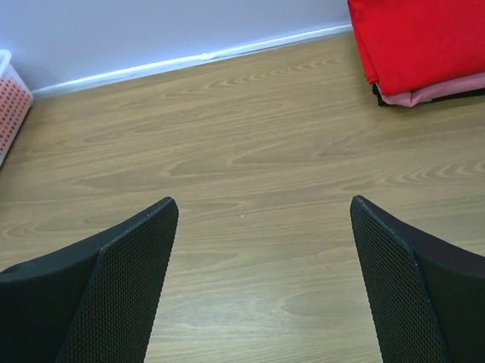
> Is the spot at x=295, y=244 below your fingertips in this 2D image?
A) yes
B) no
A
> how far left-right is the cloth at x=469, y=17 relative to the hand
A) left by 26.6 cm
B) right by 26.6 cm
B
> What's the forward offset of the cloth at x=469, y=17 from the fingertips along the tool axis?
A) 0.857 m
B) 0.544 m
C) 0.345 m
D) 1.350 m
C
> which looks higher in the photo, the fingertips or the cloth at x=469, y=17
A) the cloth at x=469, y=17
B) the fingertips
A
